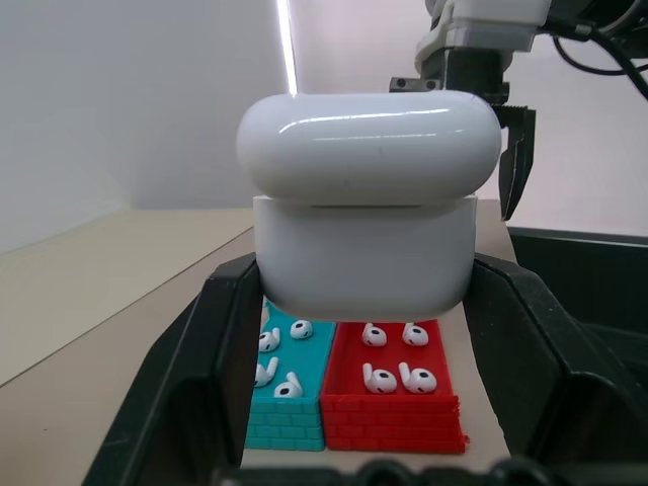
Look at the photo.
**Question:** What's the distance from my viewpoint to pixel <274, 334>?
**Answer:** 0.306 meters.

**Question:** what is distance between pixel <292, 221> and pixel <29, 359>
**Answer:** 0.352 meters.

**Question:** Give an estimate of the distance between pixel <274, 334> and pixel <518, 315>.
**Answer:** 0.254 meters.

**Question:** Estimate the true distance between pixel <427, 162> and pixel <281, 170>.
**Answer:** 0.026 meters.

